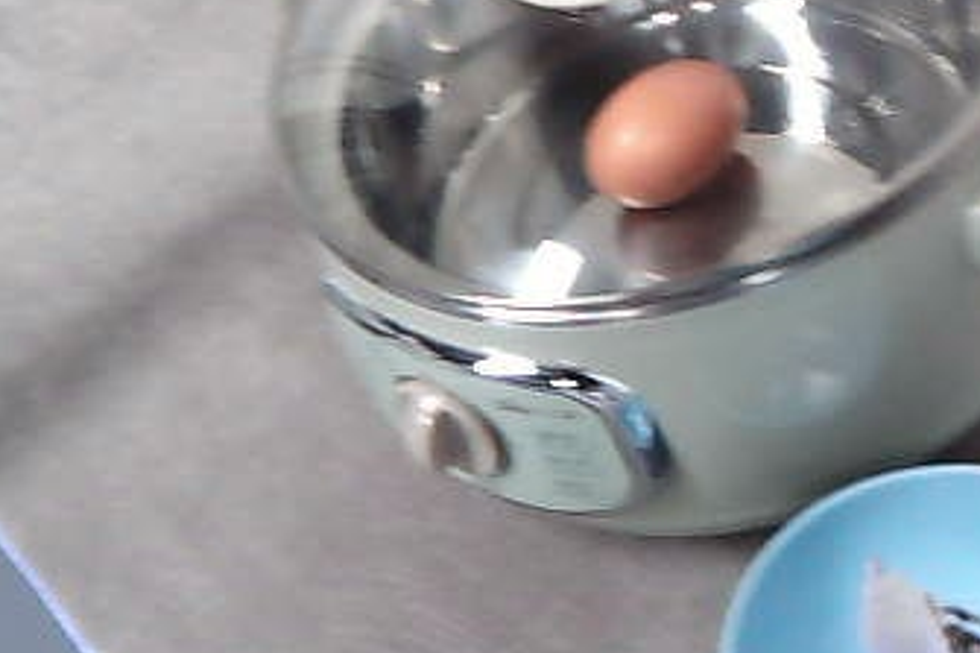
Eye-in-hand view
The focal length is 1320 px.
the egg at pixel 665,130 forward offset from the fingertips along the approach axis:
12.5 inches.
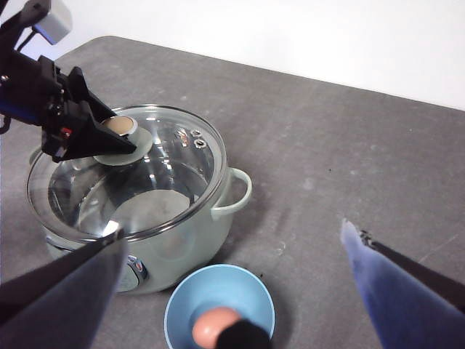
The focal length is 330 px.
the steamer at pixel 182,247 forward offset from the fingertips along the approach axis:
8.1 inches.
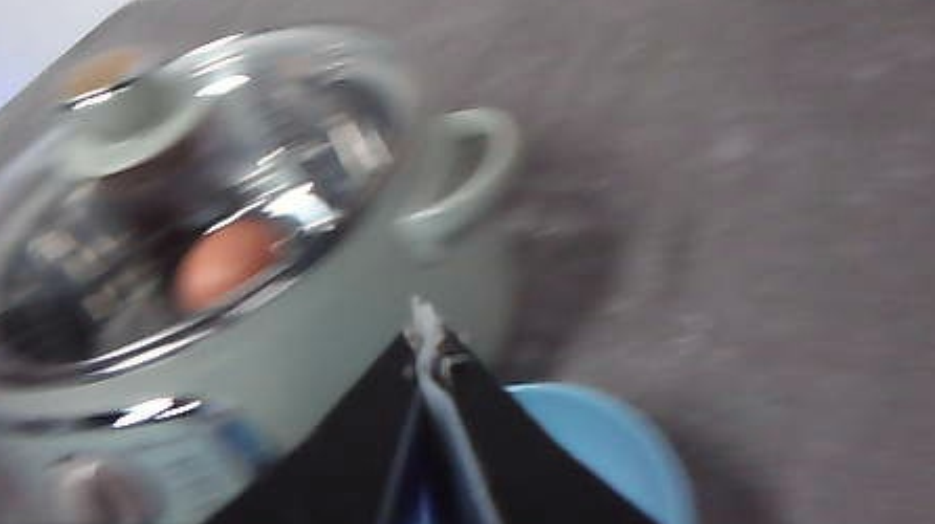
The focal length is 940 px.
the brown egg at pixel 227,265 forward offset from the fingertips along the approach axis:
11.3 inches.
